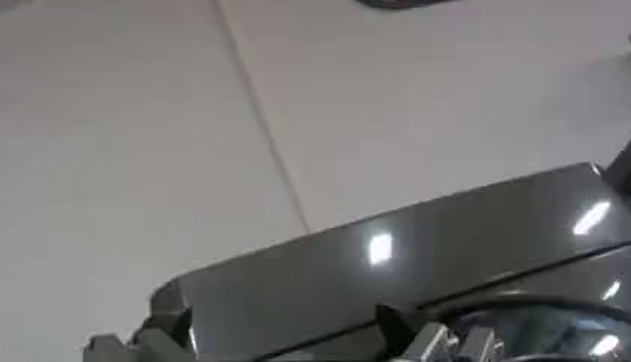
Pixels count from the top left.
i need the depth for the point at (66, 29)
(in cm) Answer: About 189.4 centimetres.
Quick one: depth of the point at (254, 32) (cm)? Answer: The point at (254, 32) sits about 193.0 centimetres away.
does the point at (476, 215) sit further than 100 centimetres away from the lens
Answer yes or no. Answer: no
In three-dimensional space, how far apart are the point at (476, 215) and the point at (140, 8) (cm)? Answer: It's about 180.2 centimetres.
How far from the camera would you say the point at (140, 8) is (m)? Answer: I'd say 1.995 metres.
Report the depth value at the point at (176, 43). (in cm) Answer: The point at (176, 43) sits about 186.6 centimetres away.
